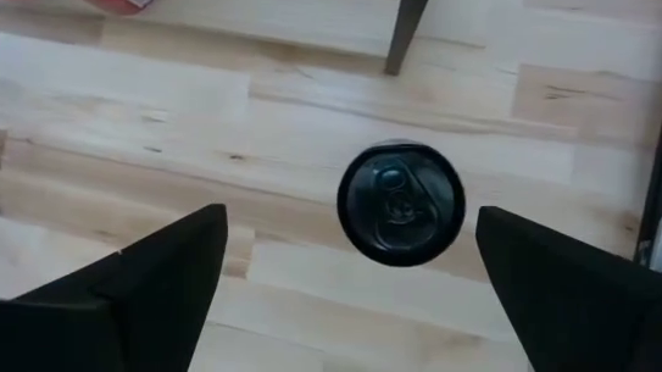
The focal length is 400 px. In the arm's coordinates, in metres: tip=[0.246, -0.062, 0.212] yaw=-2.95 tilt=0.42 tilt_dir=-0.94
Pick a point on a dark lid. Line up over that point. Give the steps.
Dark lid: at (401, 193)
Spot straight below the gripper: (369, 200)
Offset right in the image ≈ 0.014 m
Offset up in the image ≈ 0.003 m
Image right, in the arm's axes = (cos(yaw), sin(yaw)) = (cos(-2.95), sin(-2.95)) = (-0.982, -0.190)
Image up, in the arm's axes = (-sin(yaw), cos(yaw)) = (0.190, -0.982)
Move = offset right × image right + offset up × image up = 0.014 × (-0.982, -0.190) + 0.003 × (0.190, -0.982) = (-0.013, -0.006) m
New position = tip + move = (0.246, -0.062) + (-0.013, -0.006) = (0.233, -0.068) m
Distance to move = √((-0.013)² + (-0.006)²) = 0.014 m
Lined up before the move (within 0.02 m)? 0.014 < 0.02, so yes
